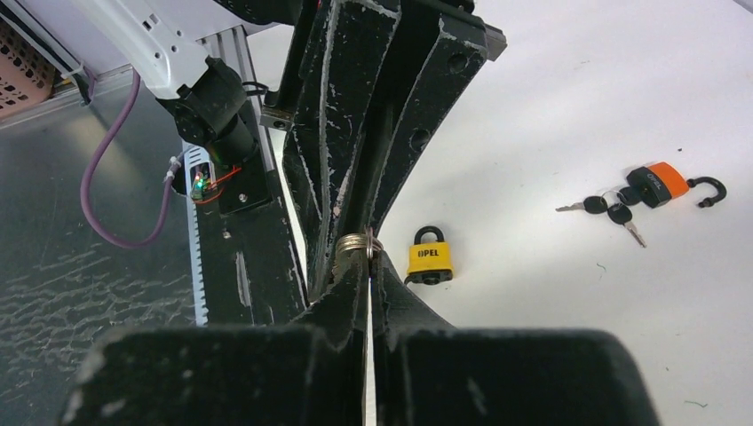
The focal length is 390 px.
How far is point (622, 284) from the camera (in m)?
0.389
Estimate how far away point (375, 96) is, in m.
0.148
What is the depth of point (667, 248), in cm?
39.8
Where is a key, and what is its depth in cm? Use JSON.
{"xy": [618, 212], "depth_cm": 42.1}
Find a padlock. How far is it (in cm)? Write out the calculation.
Position in the image: (430, 261)
Edge pixels: (409, 254), (450, 256)
Apparent span = sqrt((450 - 409)^2 + (256 - 254)^2) = 41 px
Real span ≈ 4.3 cm
Depth = focal length * real span / apparent span = 390 * 4.3 / 41 = 40.9 cm
